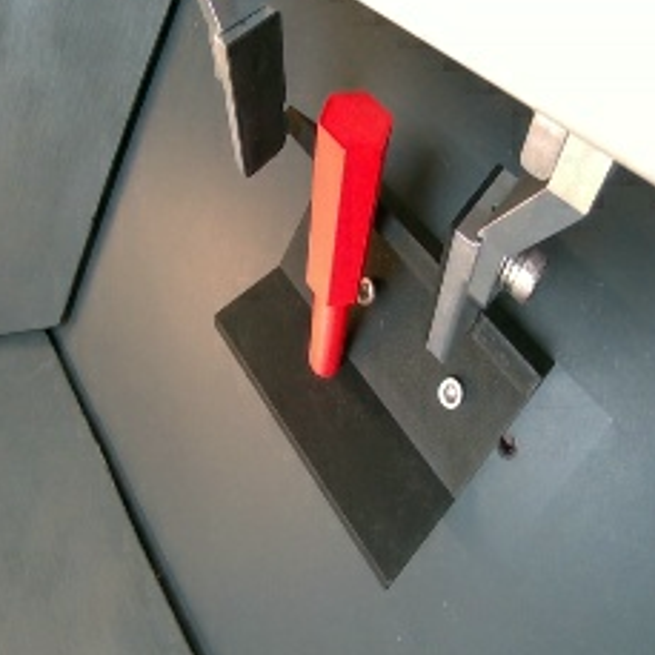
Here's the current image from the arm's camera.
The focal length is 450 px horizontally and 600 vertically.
* **point 52,90 depth from viewpoint:** 28.3 centimeters
* **camera depth of point 250,195:** 25.1 centimeters
* **point 167,542 or point 481,582 farther away:** Point 167,542
* **d(point 35,138, point 576,441):** 34.0 centimeters
* **point 35,138 depth:** 29.3 centimeters
* **point-to-point distance point 167,542–point 47,230:** 18.7 centimeters
* **farther of point 47,230 and point 576,441:** Point 47,230
* **line length point 52,90 to point 481,582:** 32.7 centimeters
